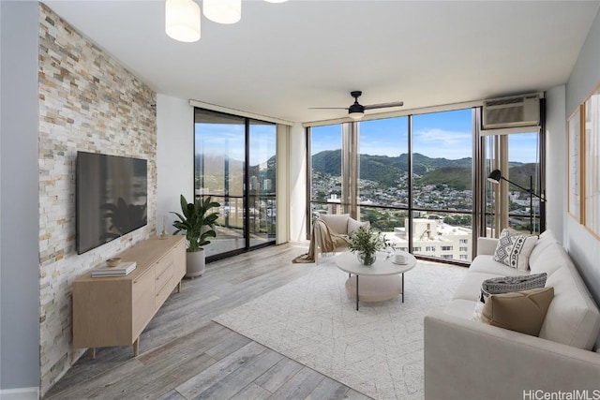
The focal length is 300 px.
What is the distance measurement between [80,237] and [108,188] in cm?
58

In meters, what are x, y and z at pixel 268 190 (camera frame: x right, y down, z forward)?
(-0.65, -0.20, 6.23)

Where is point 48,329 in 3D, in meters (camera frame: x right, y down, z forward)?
(-1.77, 0.91, 2.11)

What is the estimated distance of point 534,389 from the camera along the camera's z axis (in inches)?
55.3

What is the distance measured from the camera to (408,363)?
230cm

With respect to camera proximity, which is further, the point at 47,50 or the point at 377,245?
the point at 377,245

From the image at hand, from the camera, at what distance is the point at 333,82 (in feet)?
12.3

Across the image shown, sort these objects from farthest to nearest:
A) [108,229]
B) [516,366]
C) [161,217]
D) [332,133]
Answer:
1. [332,133]
2. [161,217]
3. [108,229]
4. [516,366]

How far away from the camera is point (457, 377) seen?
1.60 meters

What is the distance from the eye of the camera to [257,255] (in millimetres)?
5547

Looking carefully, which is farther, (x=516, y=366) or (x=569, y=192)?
(x=569, y=192)

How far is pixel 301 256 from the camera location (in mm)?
5461

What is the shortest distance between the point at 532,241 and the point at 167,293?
3.93 metres

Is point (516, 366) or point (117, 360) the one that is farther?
point (117, 360)

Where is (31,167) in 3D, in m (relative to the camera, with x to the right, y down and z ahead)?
(-1.83, -0.22, 2.04)

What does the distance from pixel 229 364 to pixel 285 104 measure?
12.7ft

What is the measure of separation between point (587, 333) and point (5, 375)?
345 centimetres

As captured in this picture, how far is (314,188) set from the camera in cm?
681

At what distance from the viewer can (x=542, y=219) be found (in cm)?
423

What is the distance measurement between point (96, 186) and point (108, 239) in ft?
1.66

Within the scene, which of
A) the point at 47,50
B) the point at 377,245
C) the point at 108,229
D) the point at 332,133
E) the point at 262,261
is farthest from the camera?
the point at 332,133

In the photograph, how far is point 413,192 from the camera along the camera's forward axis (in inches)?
213

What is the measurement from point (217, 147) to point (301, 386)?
408cm
